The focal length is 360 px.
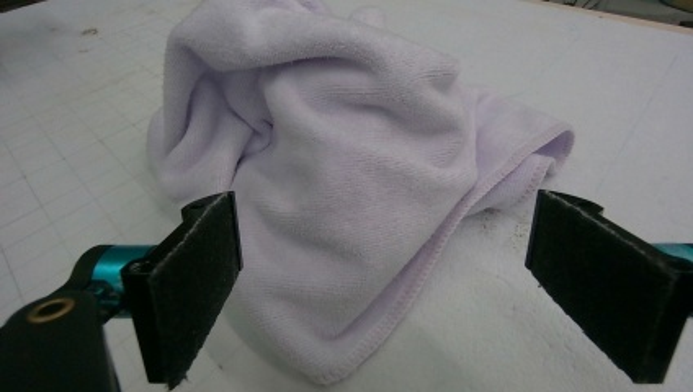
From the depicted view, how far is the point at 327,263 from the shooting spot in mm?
134

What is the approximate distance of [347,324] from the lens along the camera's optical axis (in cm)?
13.6

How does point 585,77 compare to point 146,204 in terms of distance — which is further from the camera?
point 585,77

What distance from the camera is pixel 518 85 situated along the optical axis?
265 mm

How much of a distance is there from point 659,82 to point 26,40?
1.956ft

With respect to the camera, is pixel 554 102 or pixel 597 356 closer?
pixel 597 356

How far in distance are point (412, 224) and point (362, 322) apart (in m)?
0.044

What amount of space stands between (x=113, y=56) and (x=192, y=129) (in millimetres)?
251

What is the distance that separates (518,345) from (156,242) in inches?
6.82

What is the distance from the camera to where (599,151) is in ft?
0.689

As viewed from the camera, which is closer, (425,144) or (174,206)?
(425,144)

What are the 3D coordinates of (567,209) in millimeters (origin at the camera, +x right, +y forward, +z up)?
(51, 81, -3)

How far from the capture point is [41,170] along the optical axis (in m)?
0.229

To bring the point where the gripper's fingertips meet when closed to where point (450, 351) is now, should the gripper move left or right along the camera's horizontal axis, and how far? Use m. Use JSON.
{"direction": "right", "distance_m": 0.031}

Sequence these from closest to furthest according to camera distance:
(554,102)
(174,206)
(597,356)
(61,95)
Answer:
(597,356), (174,206), (554,102), (61,95)

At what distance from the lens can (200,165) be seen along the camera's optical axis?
0.558 feet

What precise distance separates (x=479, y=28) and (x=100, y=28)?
40.7 centimetres

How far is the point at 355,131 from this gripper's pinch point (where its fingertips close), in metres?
0.037

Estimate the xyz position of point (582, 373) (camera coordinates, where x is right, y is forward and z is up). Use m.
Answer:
(0.086, 0.128, -0.064)

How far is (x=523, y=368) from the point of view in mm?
130

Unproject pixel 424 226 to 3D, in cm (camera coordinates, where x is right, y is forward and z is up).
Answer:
(3.0, 13.8, -1.2)

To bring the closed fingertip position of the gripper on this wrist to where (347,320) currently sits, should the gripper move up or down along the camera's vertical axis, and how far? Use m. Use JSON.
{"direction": "down", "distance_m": 0.041}

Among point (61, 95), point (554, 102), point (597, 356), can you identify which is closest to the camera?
point (597, 356)

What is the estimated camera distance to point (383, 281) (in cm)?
13.4

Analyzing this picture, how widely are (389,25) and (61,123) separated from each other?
0.295 m

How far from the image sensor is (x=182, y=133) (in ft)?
0.568

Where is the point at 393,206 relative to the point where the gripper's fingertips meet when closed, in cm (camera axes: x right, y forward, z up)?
(0.9, 2.1, 0.2)
